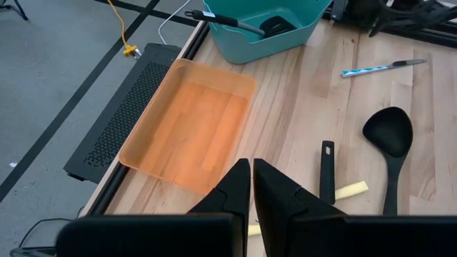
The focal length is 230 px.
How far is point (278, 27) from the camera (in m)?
0.625
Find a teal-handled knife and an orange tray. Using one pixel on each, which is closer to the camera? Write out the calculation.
Teal-handled knife: at (400, 63), depth ≈ 57.0 cm
Orange tray: at (180, 143), depth ≈ 48.5 cm
Depths: 48.5 < 57.0
Closer to the camera: orange tray
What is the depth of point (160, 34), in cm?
183.3
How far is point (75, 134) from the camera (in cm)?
143.7
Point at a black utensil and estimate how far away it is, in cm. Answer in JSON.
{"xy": [388, 128], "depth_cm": 45.2}
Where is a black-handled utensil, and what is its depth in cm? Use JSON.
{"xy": [275, 26], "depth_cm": 62.7}
